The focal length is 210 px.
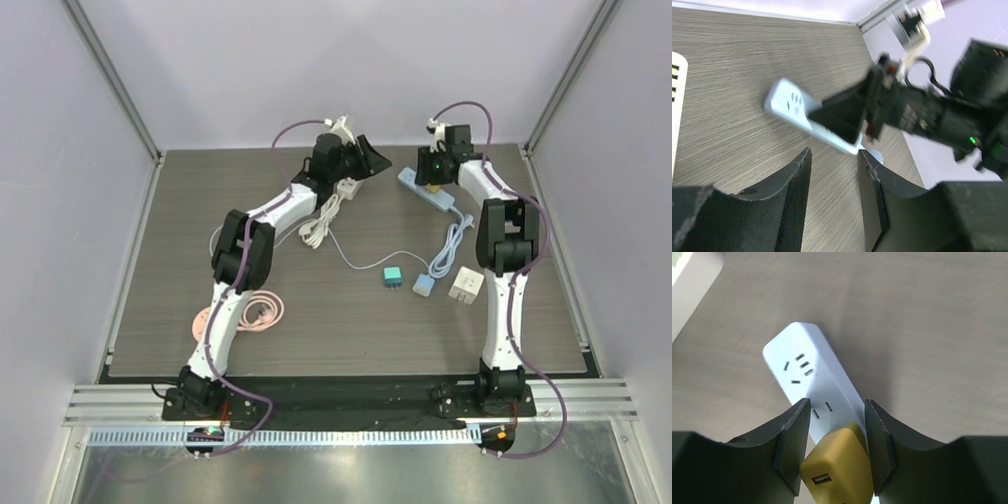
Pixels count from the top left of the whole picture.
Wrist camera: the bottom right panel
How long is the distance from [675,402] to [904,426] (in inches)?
8.86

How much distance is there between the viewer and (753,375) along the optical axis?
0.189 m

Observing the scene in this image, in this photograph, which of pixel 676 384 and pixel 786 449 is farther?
pixel 676 384

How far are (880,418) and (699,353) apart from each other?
7.32 inches

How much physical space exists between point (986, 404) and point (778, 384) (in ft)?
0.571

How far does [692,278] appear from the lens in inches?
6.60

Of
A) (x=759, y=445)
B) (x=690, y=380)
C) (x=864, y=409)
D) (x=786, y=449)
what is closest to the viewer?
(x=759, y=445)

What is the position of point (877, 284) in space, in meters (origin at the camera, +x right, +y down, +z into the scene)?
(0.029, -0.074, 0.164)

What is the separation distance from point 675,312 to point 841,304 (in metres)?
0.145

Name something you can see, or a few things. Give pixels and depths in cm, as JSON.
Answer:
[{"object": "yellow plug", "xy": [838, 467], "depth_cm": 9.3}, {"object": "strip", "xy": [803, 365], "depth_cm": 14.1}]

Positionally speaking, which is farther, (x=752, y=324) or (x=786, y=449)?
(x=752, y=324)

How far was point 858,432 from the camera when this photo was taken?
129mm

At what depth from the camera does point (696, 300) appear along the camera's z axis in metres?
0.185

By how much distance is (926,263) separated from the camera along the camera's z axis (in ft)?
0.514

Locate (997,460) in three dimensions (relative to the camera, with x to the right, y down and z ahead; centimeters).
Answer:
(2.4, 1.3, 3.1)

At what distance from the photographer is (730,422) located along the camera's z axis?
197mm

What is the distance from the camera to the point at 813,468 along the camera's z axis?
95mm

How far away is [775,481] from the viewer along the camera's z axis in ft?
0.242
